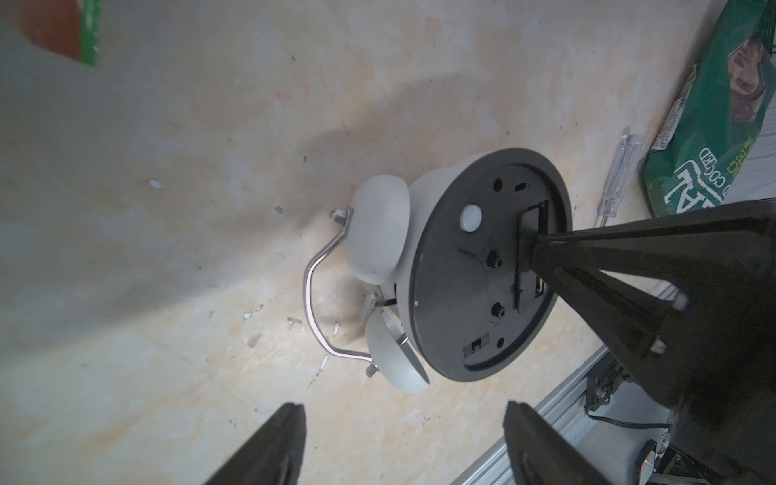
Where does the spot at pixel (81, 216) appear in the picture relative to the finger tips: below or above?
above

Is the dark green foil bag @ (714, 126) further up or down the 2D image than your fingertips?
up

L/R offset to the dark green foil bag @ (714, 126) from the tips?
right: 32.0 centimetres

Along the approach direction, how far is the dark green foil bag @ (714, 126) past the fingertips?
~23.7 centimetres

